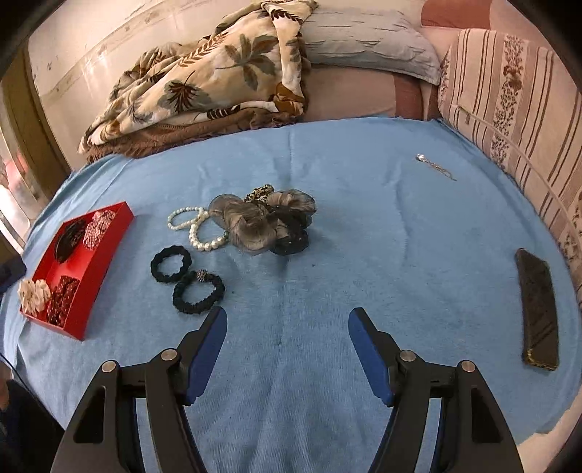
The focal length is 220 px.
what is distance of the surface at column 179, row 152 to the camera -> approx. 48 cm
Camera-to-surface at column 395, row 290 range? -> approx. 19 cm
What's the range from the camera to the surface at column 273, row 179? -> approx. 33 cm
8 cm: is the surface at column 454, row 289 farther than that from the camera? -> yes
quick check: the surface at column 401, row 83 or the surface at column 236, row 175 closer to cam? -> the surface at column 236, row 175
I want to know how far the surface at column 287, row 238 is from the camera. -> approx. 20 cm
